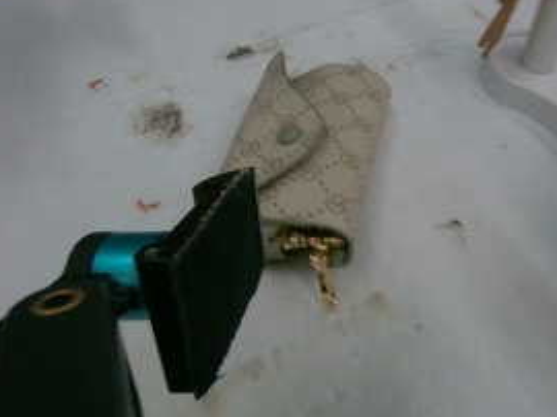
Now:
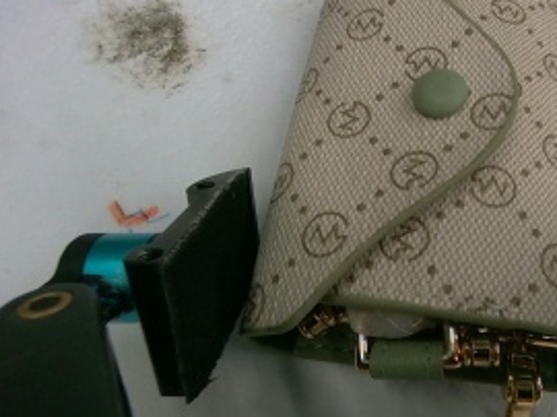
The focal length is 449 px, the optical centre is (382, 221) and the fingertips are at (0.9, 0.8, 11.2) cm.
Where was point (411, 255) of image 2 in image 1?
[268, 200]
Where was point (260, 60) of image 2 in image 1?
[222, 130]
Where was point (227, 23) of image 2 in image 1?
[205, 112]
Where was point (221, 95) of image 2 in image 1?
[199, 148]
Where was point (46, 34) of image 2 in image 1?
[108, 121]
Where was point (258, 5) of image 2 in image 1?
[223, 102]
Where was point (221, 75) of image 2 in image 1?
[200, 138]
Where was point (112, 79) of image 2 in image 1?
[141, 142]
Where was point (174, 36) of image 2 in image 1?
[176, 119]
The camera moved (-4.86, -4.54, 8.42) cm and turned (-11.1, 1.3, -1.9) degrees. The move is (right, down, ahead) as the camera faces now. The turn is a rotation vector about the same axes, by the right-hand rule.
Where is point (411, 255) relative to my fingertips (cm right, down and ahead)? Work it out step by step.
Match in image 1: (268, 200)
Lens distortion: small
Without the rotation = (268, 200) rotated by (11.1, -1.3, 1.9) degrees = (256, 106)
Shift in x = 256 - 411 = -155 px
Pixels from centre = 256 - 382 = -126 px
Depth = (focal length × move right - pixels from centre × move ahead) / shift = (449 × (-4.86) - (-126) × 8.42) / (-155) = (-2182.14 - (-1060.92)) / (-155) = -1121.22 / (-155) = 7.2 cm
Right of the camera = (x - centre x) × depth / focal length = (411 - 382) × 7.2 / 449 = 0.5 cm
Down from the camera = (y - centre y) × depth / focal length = (255 - 221) × 7.2 / 449 = 0.5 cm
Offset = (right, down, depth) - fingertips = (0.5, 0.5, 7.2) - (0.9, 0.8, 11.2) = (-0.4, -0.3, -4.0) cm
Between the fingers? maybe
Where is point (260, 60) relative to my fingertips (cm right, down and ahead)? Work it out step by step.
Match in image 1: (222, 130)
Lens distortion: small
Without the rotation = (222, 130) rotated by (11.1, -1.3, 1.9) degrees = (205, 27)
Shift in x = 205 - 260 = -55 px
Pixels from centre = 205 - 382 = -177 px
Depth = (focal length × move right - pixels from centre × move ahead) / shift = (449 × (-4.86) - (-177) × 8.42) / (-55) = (-2182.14 - (-1490.34)) / (-55) = -691.8 / (-55) = 12.6 cm
Right of the camera = (x - centre x) × depth / focal length = (260 - 382) × 12.6 / 449 = -3.4 cm
Down from the camera = (y - centre y) × depth / focal length = (60 - 221) × 12.6 / 449 = -4.5 cm
Offset = (right, down, depth) - fingertips = (-3.4, -4.5, 12.6) - (0.9, 0.8, 11.2) = (-4.3, -5.3, 1.4) cm
Between the fingers? no
